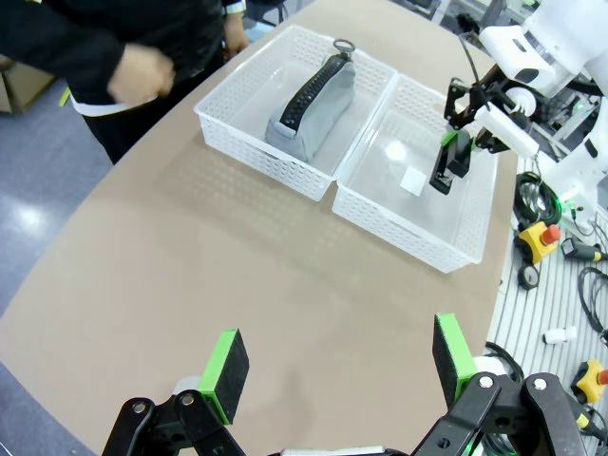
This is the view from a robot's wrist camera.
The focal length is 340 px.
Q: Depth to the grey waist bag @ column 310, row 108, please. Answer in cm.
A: 45.9 centimetres.
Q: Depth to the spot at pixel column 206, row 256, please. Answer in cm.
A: 42.2 centimetres.
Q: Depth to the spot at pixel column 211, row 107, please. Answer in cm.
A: 45.8 centimetres.
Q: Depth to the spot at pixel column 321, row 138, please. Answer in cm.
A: 52.3 centimetres.
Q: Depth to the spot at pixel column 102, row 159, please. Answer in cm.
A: 146.1 centimetres.
